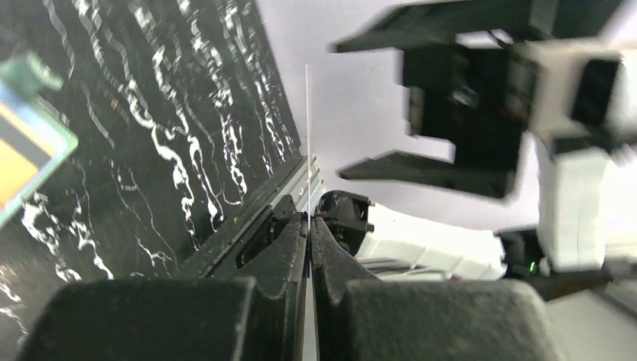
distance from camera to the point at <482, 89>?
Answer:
9.3 inches.
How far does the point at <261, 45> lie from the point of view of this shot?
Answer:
23.8 inches.
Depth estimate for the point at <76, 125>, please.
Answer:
9.8 inches.
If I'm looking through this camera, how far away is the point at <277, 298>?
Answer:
1.7 inches.
